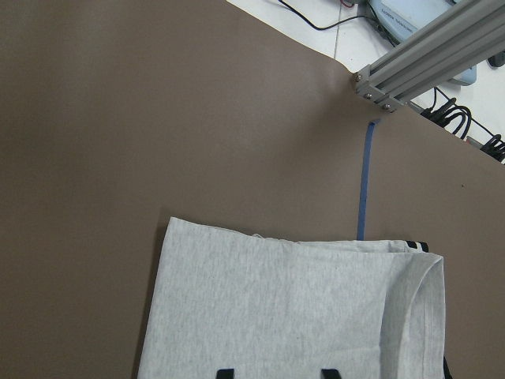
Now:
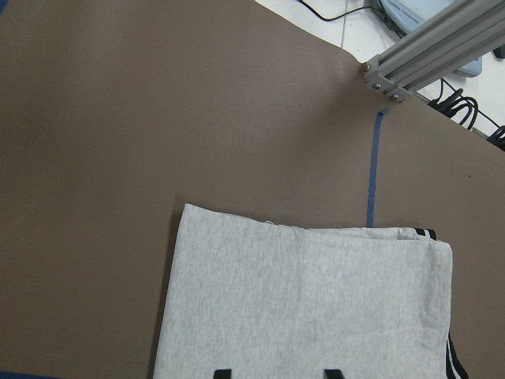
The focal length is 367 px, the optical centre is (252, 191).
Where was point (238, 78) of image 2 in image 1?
[227, 89]
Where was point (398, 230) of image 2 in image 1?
[389, 243]
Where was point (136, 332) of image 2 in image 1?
[117, 349]
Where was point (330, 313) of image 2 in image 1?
[318, 327]
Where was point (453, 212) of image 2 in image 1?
[445, 223]
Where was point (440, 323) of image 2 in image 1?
[432, 337]
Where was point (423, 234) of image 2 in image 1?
[414, 246]
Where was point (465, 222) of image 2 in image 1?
[458, 233]
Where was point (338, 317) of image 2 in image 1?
[327, 332]
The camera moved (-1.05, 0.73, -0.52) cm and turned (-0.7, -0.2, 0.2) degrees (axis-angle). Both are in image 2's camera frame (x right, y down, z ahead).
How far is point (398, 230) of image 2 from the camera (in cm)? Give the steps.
In image 1: (389, 243)
Lens distortion: small
With the camera's turn undone = (389, 243) rotated by (0.7, 0.2, -0.2) degrees = (390, 238)
Shift in x = 390 - 398 = -8 px, too small to triangulate
Depth by eye ≈ 43.4 cm
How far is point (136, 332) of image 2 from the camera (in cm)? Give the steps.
In image 1: (117, 349)
Lens distortion: small
With the camera's turn undone = (117, 349) rotated by (0.7, 0.2, -0.2) degrees = (120, 344)
Shift in x = 120 - 136 = -16 px
Pixels from centre = 120 - 252 = -132 px
Depth = (focal length * move right - pixels from centre * move ahead) / shift = (367 * (-1.05) - (-132) * (-0.52)) / (-16) = (-385.35 - 68.64) / (-16) = -453.99 / (-16) = 28.4 cm
